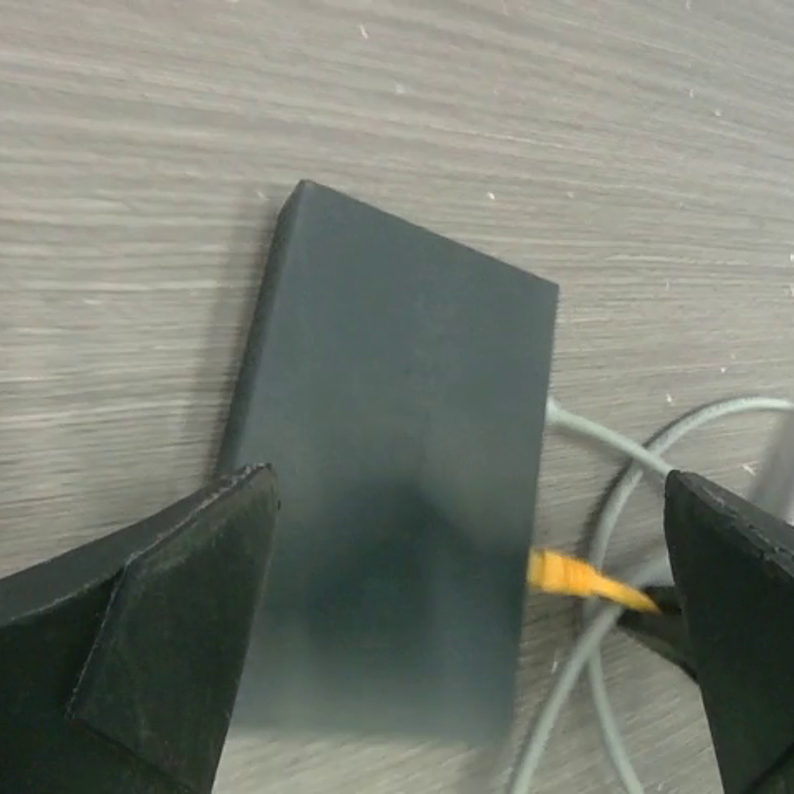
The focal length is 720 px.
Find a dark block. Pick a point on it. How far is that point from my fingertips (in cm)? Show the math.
Where the fingertips would meet: pixel (469, 487), depth ≈ 14.9 cm
Dark block: pixel (386, 412), depth ≈ 21.1 cm
Forward = object depth - fingertip depth = 21.1 - 14.9 = 6.2 cm
Right of the fingertips ≈ -2.5 cm
Down from the fingertips ≈ -1.5 cm
Straight-line distance = √(forward² + right² + down²) = √(6.2² + (-2.5)² + (-1.5)²) = 6.9 cm
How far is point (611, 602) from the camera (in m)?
0.275
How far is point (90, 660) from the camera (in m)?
0.079
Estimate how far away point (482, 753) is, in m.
0.236
